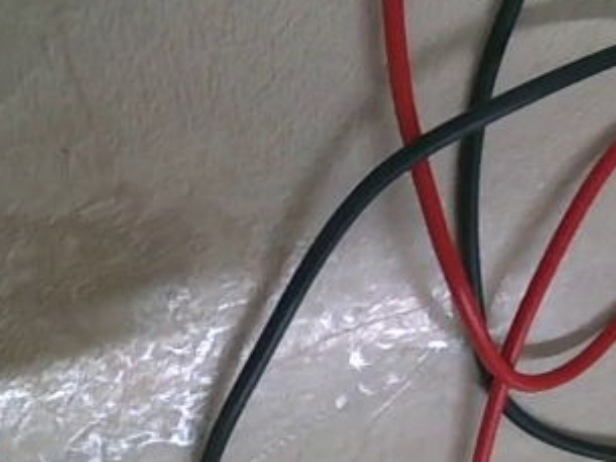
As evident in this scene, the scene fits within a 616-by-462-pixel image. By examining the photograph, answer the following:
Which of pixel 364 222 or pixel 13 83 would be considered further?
pixel 364 222

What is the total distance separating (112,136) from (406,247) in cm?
5.1

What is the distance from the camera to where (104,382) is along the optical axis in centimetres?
12.3

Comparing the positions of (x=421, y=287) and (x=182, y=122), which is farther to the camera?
(x=421, y=287)

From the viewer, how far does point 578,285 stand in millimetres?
146

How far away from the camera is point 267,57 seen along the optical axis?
11.6cm

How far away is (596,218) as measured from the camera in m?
0.14

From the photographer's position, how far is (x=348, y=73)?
0.12m

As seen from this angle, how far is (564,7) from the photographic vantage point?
0.13 meters

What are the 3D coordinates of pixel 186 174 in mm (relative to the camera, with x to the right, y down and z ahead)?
(-18, -8, 117)

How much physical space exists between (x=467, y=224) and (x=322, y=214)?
2.5cm

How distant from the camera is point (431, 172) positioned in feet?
0.40

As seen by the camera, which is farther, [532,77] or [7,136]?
[532,77]

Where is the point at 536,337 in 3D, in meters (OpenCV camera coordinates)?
(0.043, 0.020, 0.147)

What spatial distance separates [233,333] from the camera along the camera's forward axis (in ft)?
0.42

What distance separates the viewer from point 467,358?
0.469 ft

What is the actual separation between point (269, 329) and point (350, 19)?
0.05 meters

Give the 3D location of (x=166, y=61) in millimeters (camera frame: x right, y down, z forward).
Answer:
(-19, -23, 112)

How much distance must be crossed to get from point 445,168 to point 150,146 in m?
0.05

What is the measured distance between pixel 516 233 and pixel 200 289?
5.6cm
